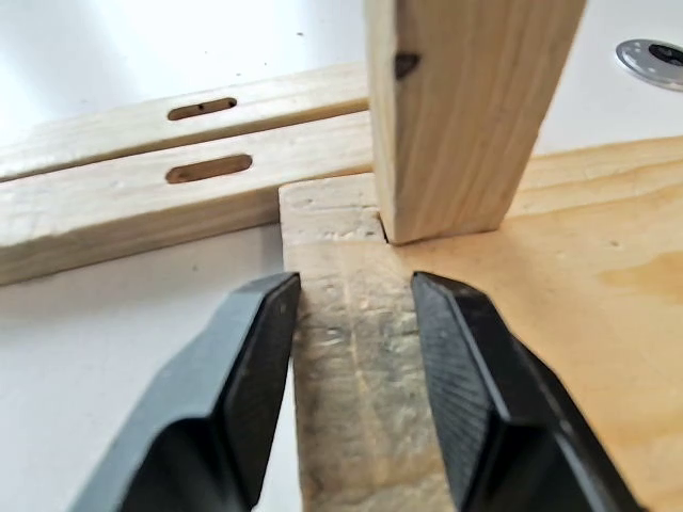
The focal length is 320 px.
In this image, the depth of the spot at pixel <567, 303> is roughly 4.1 inches.
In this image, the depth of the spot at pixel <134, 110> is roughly 6.1 inches.
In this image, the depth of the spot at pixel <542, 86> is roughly 3.2 inches.
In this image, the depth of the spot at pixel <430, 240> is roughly 4.6 inches.
